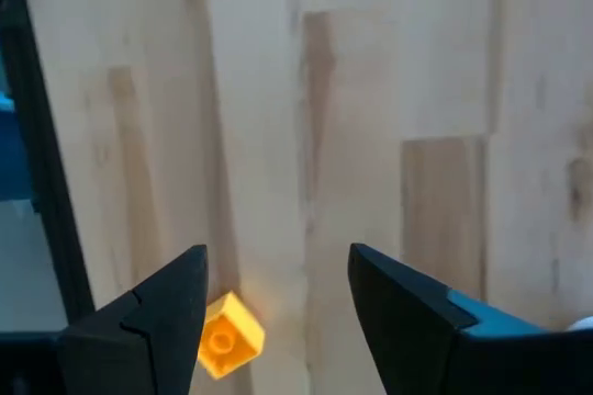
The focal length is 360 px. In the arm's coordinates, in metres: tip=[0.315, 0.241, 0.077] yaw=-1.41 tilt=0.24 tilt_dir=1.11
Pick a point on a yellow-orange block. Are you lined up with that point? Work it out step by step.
Yellow-orange block: at (228, 339)
Spot straight below the gripper: (298, 201)
Offset right in the picture ≈ -0.033 m
Offset up in the picture ≈ -0.073 m
Picture right, in the arm's axes = (cos(yaw), sin(yaw)) = (cos(-1.41), sin(-1.41)) = (0.160, -0.987)
Picture up, in the arm's axes = (-sin(yaw), cos(yaw)) = (0.987, 0.160)
Move = offset right * picture right + offset up * picture up = -0.033 * (0.160, -0.987) + (-0.073) * (0.987, 0.160) = (-0.077, 0.021) m
Goal = tip + move = (0.315, 0.241) + (-0.077, 0.021) = (0.238, 0.262) m
Length of the move = sqrt((-0.077)^2 + 0.021^2) = 0.080 m
Lined up (within 0.02 m)? 0.080 >= 0.02, so no
